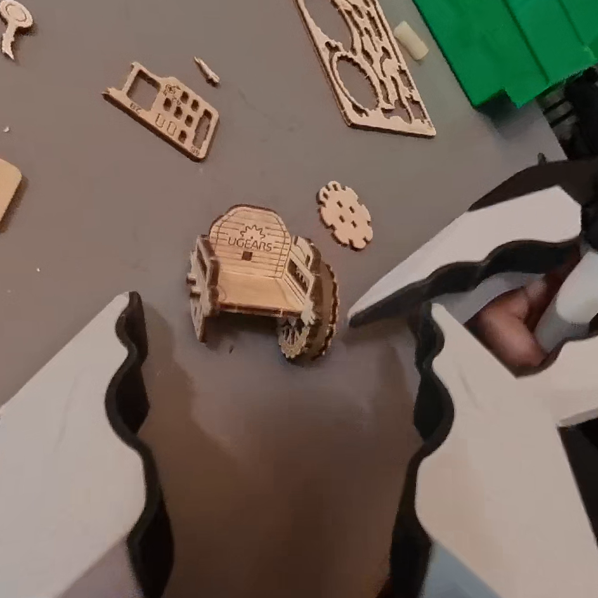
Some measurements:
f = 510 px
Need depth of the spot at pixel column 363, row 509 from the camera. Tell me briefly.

18.0 cm from the camera.

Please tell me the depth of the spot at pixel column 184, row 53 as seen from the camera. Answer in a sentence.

It's about 21.3 cm away.

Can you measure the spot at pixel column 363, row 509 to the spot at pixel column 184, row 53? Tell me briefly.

~18.9 cm

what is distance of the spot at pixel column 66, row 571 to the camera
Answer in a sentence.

It's 6.1 cm away.

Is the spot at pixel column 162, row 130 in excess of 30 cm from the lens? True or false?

False.

